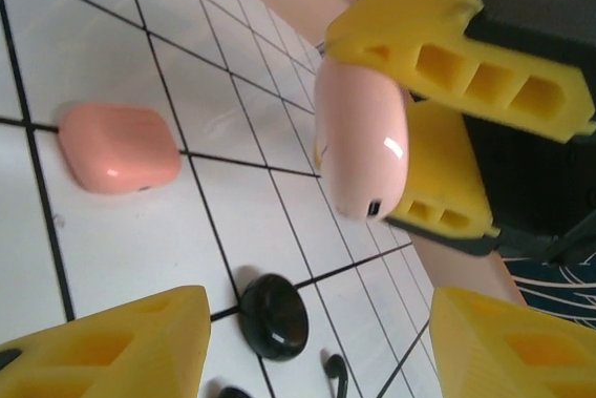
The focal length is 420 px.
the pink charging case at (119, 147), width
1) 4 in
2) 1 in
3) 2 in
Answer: 3)
